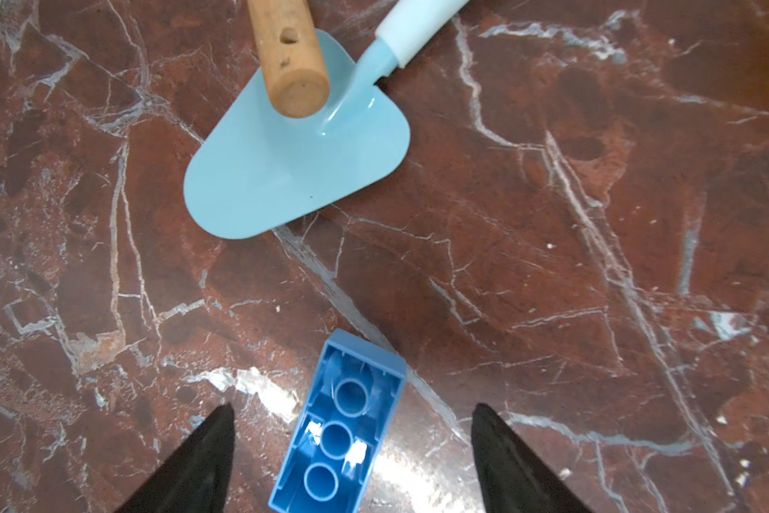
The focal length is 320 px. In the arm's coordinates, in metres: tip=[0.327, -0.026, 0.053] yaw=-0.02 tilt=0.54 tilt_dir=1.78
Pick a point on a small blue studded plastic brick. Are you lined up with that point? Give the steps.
Small blue studded plastic brick: pixel (360, 373)
Going straight down, the gripper lands at: (360, 390)
Offset right in the picture ≈ 0.000 m
Offset up in the picture ≈ 0.005 m
Picture right, in the arm's axes = (cos(yaw), sin(yaw)) = (cos(-0.02), sin(-0.02)) = (1.000, -0.020)
Picture up, in the arm's axes = (-sin(yaw), cos(yaw)) = (0.020, 1.000)
Move = offset right × picture right + offset up × picture up = 0.000 × (1.000, -0.020) + 0.005 × (0.020, 1.000) = (0.000, 0.005) m
New position = tip + move = (0.327, -0.026) + (0.000, 0.005) = (0.327, -0.021) m
Distance to move = √(0.000² + 0.005²) = 0.005 m
Lined up (within 0.02 m)? 0.005 < 0.02, so yes
